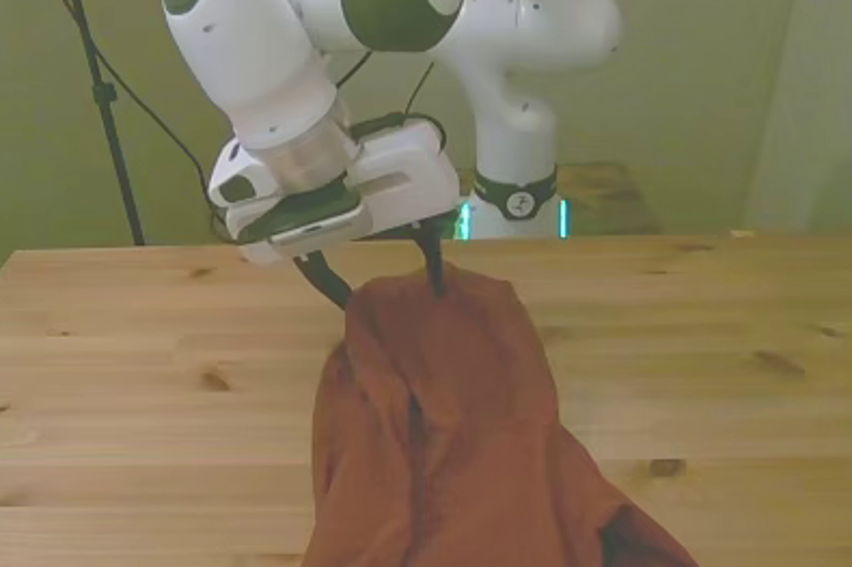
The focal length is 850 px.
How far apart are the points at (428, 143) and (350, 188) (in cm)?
7.5
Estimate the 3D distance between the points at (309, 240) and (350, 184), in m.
0.07
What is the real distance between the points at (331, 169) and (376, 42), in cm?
10.4
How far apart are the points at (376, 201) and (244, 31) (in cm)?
18.2
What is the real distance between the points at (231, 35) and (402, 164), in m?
0.17
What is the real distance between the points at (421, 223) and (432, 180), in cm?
5.4
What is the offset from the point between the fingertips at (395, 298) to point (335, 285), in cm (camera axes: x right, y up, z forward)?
-5.6, 1.2, -2.2
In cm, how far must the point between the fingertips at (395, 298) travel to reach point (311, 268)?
8.9
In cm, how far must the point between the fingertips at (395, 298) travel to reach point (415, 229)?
9.9
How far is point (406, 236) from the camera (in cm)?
74.0
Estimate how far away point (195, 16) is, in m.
0.58
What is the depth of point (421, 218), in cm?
72.6
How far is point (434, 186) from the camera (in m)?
0.69
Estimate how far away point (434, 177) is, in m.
0.69
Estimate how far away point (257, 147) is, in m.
0.65
